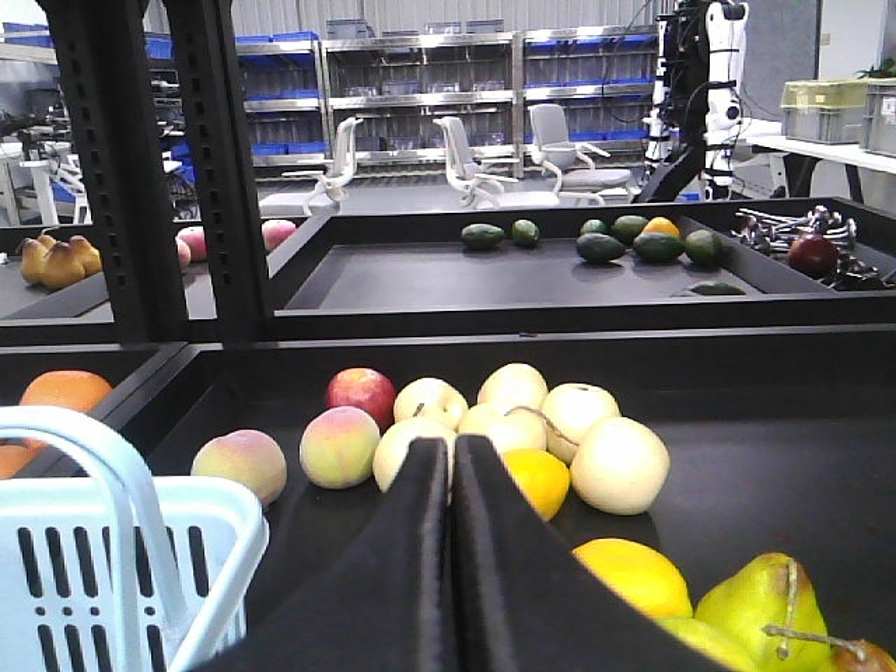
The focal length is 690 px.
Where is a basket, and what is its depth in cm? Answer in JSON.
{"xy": [98, 594], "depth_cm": 40.1}
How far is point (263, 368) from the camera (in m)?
0.832
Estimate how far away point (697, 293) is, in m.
1.025
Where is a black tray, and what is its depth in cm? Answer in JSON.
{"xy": [773, 419], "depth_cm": 74.4}
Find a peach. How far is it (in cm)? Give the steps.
Pixel: (244, 455)
Opposite edges: (205, 444), (286, 479)
Size in pixels = sqrt((286 - 205)^2 + (479 - 444)^2) = 88 px
Actual size: about 7.7 cm
Distance = focal length * actual size / size in pixels = 690 * 7.7 / 88 = 60.4 cm
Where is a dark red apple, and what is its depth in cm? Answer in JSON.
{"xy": [814, 255], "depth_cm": 116.8}
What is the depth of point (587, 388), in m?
0.678
